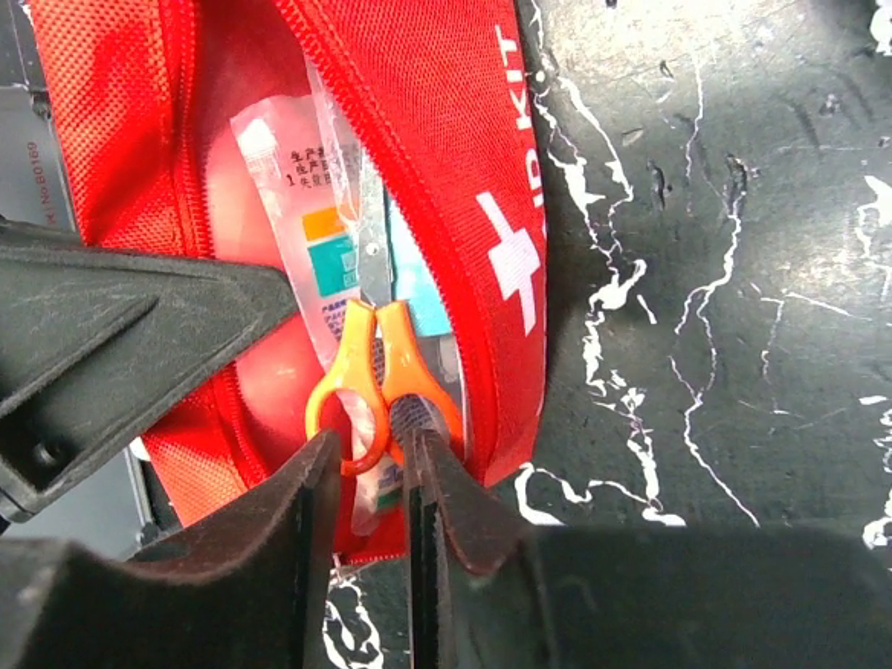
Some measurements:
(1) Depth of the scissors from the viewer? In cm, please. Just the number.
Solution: 14.6
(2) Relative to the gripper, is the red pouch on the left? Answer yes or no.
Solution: yes
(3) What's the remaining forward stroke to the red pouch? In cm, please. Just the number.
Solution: 4.3
